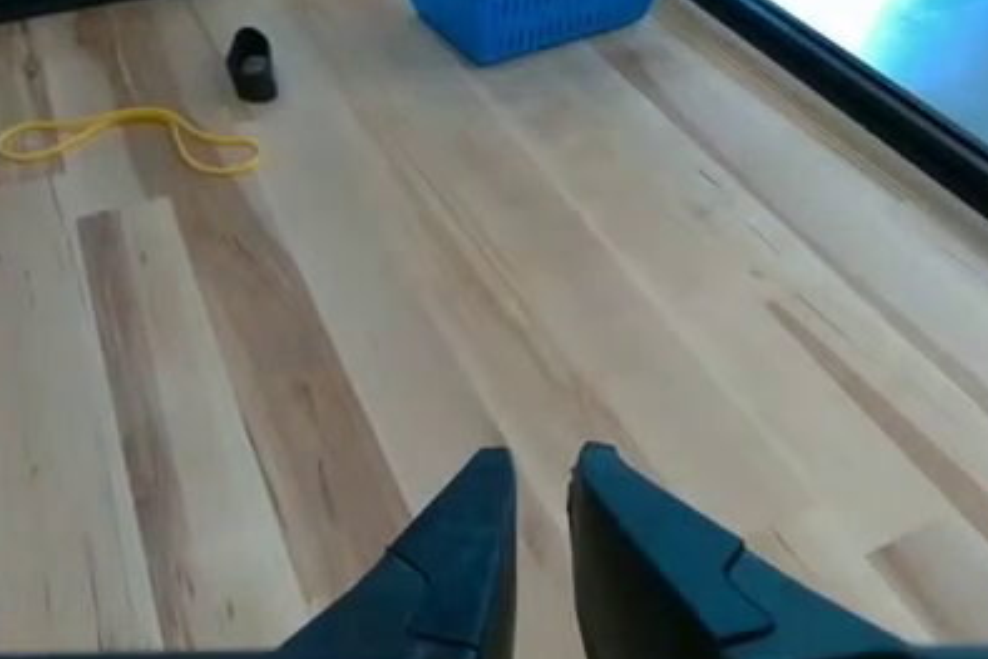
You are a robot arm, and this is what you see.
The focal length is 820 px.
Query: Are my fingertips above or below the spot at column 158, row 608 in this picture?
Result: above
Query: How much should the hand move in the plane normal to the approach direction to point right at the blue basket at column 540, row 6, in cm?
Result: 2.6 cm to the right and 7.1 cm up
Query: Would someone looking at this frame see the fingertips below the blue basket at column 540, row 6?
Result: yes
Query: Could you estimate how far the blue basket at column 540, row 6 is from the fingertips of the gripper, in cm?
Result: about 41.8 cm
